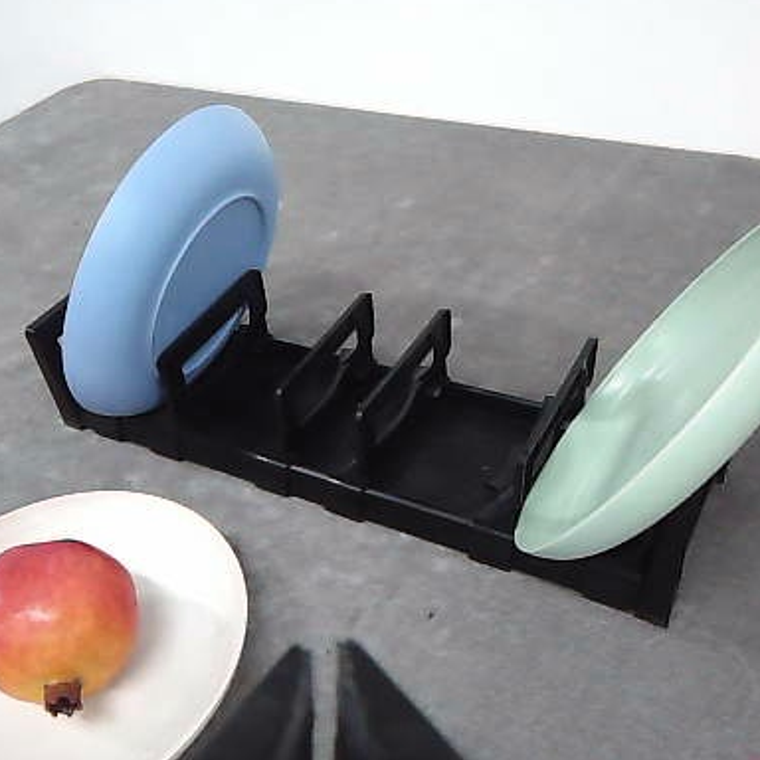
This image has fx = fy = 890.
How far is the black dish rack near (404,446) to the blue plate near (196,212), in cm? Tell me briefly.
Approximately 17.9 cm.
